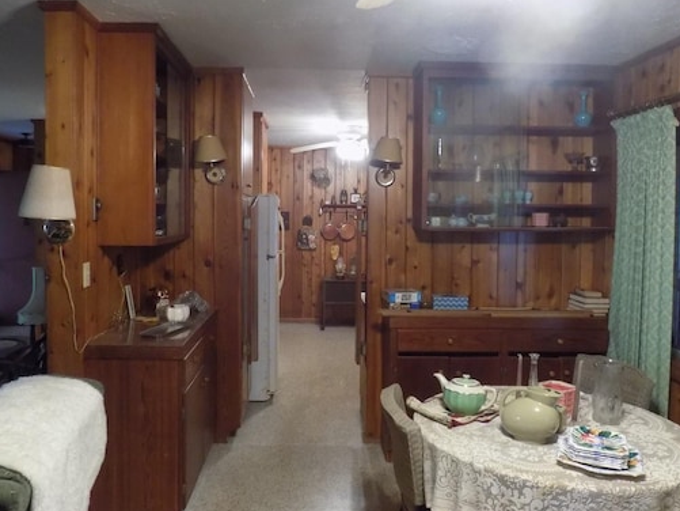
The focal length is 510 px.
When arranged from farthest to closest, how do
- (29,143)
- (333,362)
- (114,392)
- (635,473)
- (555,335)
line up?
(29,143), (333,362), (555,335), (114,392), (635,473)

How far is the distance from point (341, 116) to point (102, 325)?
3.19 metres

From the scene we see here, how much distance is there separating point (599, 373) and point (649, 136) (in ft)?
4.78

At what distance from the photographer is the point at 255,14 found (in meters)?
2.36

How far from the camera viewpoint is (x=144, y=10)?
2318mm

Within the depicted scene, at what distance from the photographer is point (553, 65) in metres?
3.15

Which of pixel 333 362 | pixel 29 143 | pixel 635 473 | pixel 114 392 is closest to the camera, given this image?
pixel 635 473

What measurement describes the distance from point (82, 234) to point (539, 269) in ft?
9.21

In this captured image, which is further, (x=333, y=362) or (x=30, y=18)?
(x=333, y=362)

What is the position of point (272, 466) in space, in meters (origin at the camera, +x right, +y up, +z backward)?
(-0.41, -1.28, -3.11)

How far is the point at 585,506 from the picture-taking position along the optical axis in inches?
60.7

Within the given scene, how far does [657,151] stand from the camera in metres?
2.70

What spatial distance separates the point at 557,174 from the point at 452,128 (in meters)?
0.75

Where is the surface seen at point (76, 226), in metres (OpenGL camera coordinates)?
(-1.19, 0.13, -2.28)

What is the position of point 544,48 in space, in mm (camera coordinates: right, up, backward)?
(1124, 1138, -2822)

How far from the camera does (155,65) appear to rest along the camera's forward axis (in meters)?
2.55

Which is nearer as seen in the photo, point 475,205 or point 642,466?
point 642,466

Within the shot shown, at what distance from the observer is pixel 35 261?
19.8 ft

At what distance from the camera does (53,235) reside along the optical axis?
7.04 ft

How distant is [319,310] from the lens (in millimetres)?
7129

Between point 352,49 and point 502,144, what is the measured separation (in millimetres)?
1278

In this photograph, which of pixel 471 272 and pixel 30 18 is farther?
pixel 471 272

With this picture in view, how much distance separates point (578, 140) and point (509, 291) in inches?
43.6
